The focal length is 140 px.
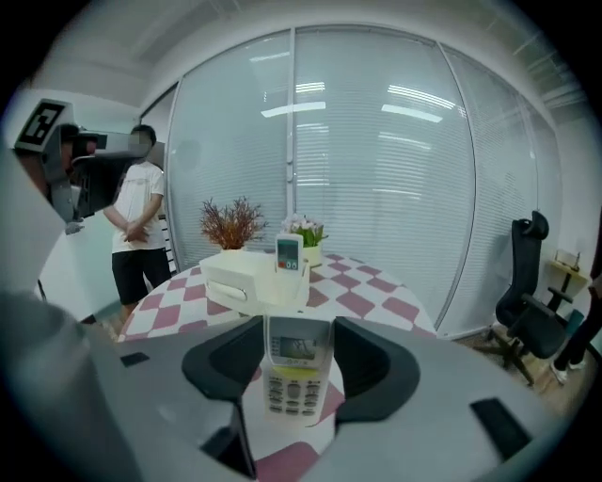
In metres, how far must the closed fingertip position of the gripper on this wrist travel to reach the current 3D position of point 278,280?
0.195

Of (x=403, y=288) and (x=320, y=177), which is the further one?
(x=320, y=177)

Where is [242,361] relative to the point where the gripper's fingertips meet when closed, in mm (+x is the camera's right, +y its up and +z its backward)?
(-25, -11, 45)

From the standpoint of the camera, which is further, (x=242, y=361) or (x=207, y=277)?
(x=207, y=277)

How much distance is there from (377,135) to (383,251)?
587 millimetres

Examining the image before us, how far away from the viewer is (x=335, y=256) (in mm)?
639

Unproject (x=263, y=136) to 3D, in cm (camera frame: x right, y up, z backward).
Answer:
(-20.3, 59.5, -65.3)

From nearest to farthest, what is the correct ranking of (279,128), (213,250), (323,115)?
(323,115)
(279,128)
(213,250)

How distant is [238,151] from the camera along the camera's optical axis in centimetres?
70.0

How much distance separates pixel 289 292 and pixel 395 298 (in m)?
0.266

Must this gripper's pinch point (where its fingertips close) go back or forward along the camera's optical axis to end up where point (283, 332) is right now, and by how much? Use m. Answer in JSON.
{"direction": "back", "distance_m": 0.022}

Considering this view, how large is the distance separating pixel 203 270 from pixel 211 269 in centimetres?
3.3

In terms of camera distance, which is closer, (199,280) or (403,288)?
(403,288)

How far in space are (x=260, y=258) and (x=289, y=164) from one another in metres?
0.543

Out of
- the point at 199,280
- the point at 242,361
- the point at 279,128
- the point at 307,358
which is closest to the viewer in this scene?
the point at 242,361

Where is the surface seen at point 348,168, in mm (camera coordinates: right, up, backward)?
(227, 364, -616)

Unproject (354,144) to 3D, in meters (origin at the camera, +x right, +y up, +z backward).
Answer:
(0.255, 0.483, -0.578)

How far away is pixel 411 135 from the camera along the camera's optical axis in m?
0.495

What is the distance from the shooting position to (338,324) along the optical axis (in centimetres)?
8.1

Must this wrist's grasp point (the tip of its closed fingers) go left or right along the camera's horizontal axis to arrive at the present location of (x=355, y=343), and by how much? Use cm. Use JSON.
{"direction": "right", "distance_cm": 3.5}

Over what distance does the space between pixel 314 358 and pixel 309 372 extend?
1.5 centimetres

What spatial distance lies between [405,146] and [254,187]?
82.1 centimetres

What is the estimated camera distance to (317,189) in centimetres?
67.3

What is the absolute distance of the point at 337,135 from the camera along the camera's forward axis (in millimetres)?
581

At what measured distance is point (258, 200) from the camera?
0.758 m

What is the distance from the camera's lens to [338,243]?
28.34 inches

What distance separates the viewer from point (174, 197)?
88.1 cm
